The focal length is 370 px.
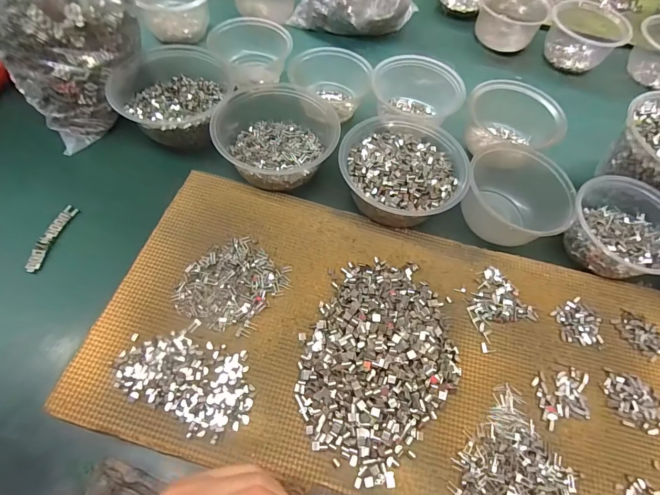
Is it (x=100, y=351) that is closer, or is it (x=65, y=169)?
(x=100, y=351)

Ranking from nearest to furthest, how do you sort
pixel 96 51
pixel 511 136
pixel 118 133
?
pixel 96 51, pixel 118 133, pixel 511 136

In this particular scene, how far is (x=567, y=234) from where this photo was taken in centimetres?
40.1

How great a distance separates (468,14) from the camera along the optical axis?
629mm

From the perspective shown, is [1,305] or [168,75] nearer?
[1,305]

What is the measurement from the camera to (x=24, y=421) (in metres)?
0.290

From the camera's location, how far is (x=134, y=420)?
289 mm

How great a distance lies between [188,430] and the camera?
28.7cm

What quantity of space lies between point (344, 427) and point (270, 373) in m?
0.076

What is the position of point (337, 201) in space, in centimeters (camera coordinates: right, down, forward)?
(0.9, -5.6, 44.5)

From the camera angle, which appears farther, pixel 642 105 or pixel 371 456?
pixel 642 105

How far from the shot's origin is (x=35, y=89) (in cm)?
39.3

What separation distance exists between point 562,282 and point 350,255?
0.223 metres

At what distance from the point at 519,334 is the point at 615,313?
106 millimetres

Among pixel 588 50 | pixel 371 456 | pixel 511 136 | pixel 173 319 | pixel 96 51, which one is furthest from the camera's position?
pixel 588 50

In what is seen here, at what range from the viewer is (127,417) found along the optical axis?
28.9 centimetres

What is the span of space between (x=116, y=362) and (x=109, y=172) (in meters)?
0.230

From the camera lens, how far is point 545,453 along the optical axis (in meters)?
0.296

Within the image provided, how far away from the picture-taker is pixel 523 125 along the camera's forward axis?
50.7cm

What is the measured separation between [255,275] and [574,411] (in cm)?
30.8

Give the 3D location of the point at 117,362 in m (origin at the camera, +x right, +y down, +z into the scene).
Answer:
(-0.177, 0.096, 0.306)

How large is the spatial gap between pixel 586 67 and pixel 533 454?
1.878 feet

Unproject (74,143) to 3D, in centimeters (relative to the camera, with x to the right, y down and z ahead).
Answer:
(-29.7, -12.1, 42.8)
